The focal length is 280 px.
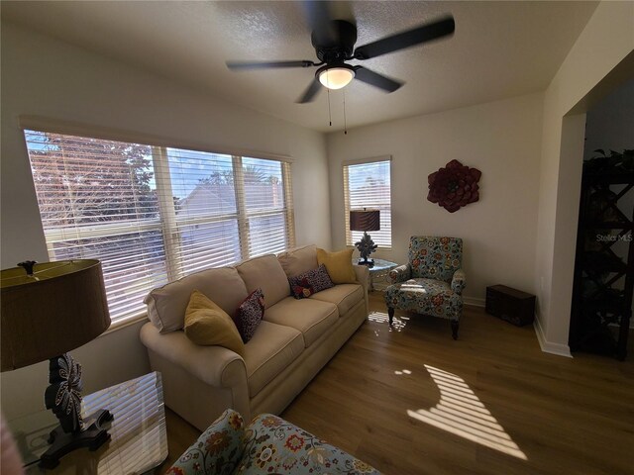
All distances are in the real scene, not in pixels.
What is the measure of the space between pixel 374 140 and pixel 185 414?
3704 millimetres

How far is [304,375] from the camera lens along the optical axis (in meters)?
2.17

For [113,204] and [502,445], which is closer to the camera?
[502,445]

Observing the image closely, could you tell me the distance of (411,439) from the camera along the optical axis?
176 centimetres

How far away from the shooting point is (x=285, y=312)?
8.11ft

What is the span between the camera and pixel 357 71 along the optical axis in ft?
6.09

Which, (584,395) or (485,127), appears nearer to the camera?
(584,395)

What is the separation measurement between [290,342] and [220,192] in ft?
5.53

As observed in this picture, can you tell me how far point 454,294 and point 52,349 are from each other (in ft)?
9.61

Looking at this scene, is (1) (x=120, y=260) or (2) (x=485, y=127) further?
(2) (x=485, y=127)

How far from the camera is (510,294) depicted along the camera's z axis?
10.1ft

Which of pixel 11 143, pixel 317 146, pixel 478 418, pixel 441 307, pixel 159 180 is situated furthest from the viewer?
pixel 317 146

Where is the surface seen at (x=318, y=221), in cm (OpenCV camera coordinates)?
(2, -25, 431)

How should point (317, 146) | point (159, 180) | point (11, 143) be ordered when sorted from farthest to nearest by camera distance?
point (317, 146) → point (159, 180) → point (11, 143)

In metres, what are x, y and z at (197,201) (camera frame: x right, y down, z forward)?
(-1.12, -0.34, 2.65)

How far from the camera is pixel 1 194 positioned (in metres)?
1.57

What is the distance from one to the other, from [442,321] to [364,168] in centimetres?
230

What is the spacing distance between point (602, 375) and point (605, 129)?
2.25 meters

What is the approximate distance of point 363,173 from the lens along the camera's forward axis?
4176mm

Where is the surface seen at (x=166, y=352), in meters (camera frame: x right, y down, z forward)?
(-0.96, 0.74, 1.82)

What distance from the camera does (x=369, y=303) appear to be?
3854 millimetres

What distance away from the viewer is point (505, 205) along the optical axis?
326 cm

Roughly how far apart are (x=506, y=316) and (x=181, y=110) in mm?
3832
